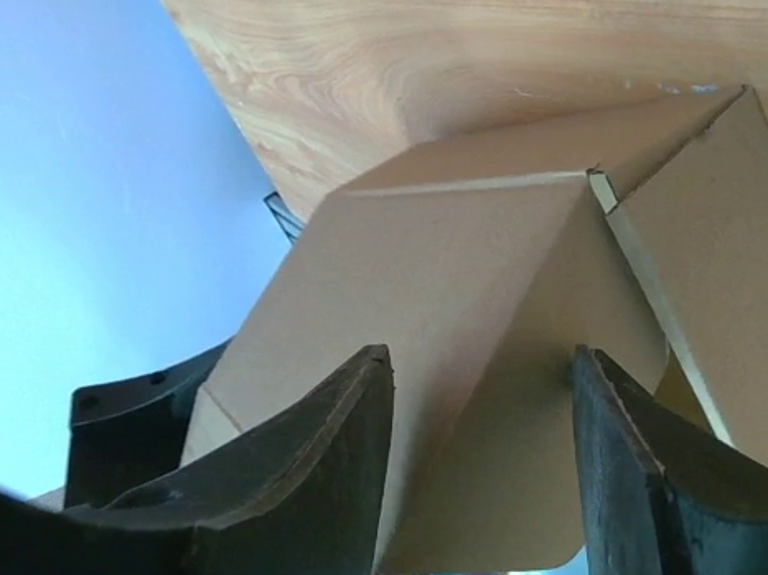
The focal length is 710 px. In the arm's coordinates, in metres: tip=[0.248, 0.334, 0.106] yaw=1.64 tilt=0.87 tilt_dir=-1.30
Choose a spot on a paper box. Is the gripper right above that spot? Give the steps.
Paper box: pixel (602, 229)
Going straight down, the gripper lands at: (455, 359)
Error right in the picture ≈ 0.001 m
Error up in the picture ≈ 0.008 m
Picture right, in the arm's axes = (cos(yaw), sin(yaw)) = (cos(1.64), sin(1.64)) = (-0.069, 0.998)
Picture up, in the arm's axes = (-sin(yaw), cos(yaw)) = (-0.998, -0.069)
Move = error right × picture right + error up × picture up = 0.001 × (-0.069, 0.998) + 0.008 × (-0.998, -0.069) = (-0.008, 0.000) m
Goal = tip + move = (0.248, 0.334) + (-0.008, 0.000) = (0.240, 0.334) m
Length of the move = √((-0.008)² + 0.000²) = 0.008 m
Lined up (within 0.02 m)? 0.008 < 0.02, so yes
